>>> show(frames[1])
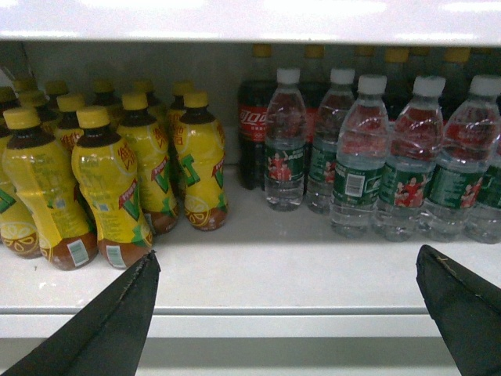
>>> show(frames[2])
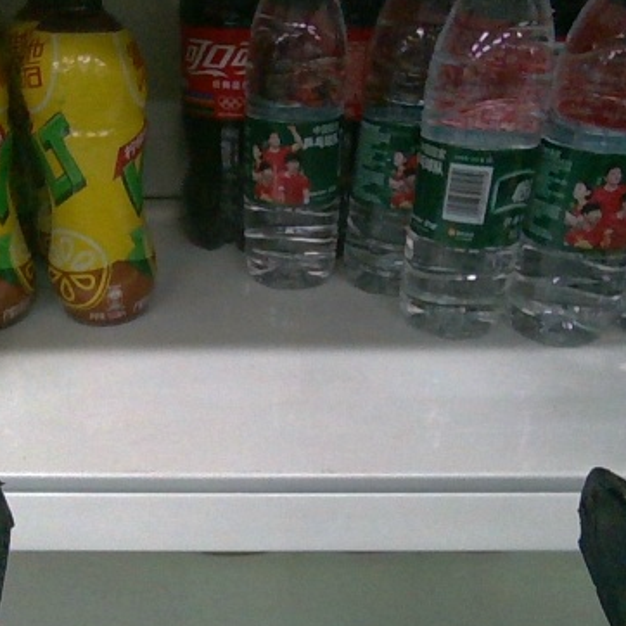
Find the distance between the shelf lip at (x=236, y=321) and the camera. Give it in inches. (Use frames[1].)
14.0
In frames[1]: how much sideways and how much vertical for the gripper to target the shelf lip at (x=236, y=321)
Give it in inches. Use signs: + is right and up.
-1.3, -9.3
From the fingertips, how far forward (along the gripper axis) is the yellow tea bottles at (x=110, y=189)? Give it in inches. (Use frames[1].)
8.8
